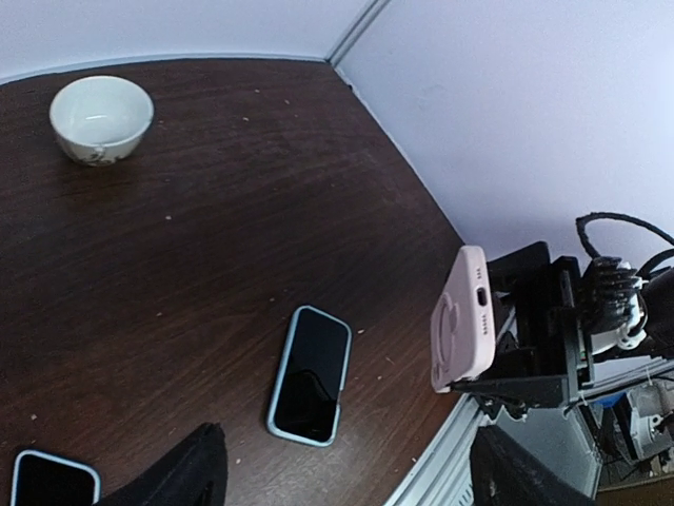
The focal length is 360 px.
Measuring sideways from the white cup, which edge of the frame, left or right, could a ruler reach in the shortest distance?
left
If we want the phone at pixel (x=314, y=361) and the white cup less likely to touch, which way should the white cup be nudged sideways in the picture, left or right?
left
